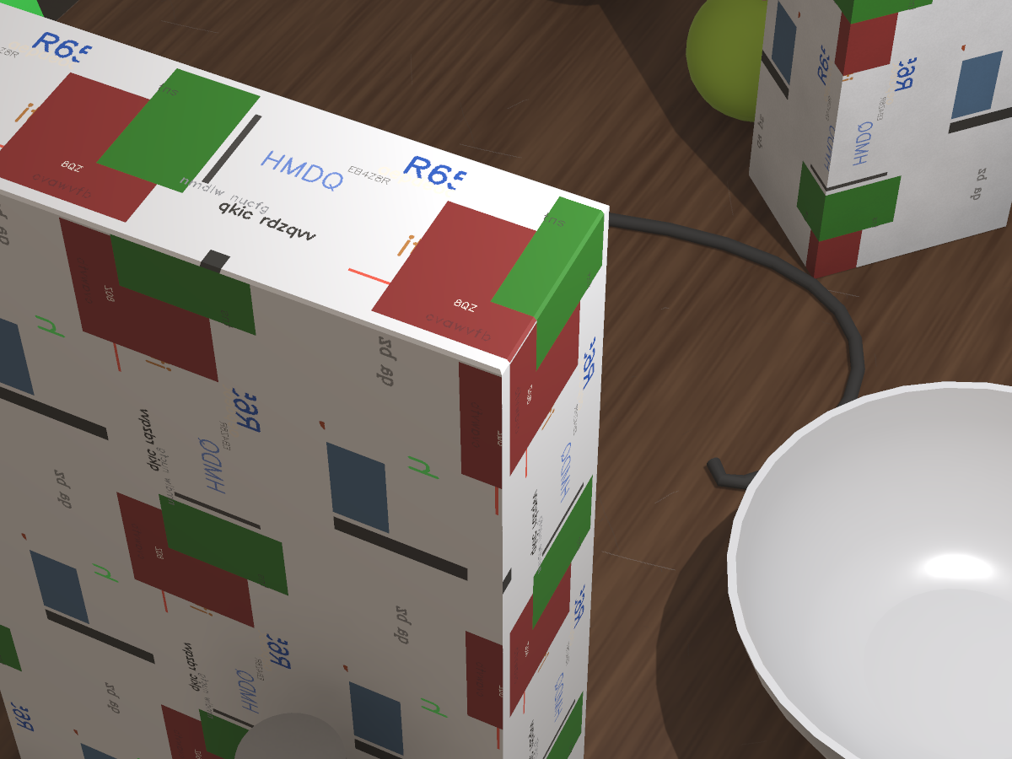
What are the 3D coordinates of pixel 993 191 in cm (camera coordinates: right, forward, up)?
(19.9, 94.3, 7.7)

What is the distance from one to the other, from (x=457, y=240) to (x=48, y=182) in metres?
0.099

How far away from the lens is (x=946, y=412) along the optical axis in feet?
2.737

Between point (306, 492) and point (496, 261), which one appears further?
point (306, 492)

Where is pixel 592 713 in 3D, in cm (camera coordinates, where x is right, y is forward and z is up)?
(3.0, 80.8, -11.7)

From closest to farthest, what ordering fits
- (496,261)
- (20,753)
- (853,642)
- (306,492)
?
(496,261), (306,492), (20,753), (853,642)

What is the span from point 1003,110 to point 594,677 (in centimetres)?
28.3

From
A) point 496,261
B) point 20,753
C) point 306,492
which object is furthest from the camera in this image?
point 20,753

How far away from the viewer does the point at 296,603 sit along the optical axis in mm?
619

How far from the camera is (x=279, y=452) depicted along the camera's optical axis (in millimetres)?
570

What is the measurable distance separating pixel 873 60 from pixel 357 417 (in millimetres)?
381

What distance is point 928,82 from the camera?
0.879 meters

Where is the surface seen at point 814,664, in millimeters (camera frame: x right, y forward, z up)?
(108, 808, -100)

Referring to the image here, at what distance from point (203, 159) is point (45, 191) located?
3.8cm

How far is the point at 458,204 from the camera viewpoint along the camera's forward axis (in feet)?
1.774

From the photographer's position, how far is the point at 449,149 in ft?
3.264

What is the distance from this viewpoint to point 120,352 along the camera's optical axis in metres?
0.570

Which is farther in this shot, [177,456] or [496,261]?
[177,456]

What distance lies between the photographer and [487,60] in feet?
3.387

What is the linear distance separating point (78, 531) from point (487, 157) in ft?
1.279

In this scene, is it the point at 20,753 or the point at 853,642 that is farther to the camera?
the point at 853,642

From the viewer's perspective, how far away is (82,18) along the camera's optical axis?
105.1 cm

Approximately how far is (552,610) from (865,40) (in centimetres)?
31.7
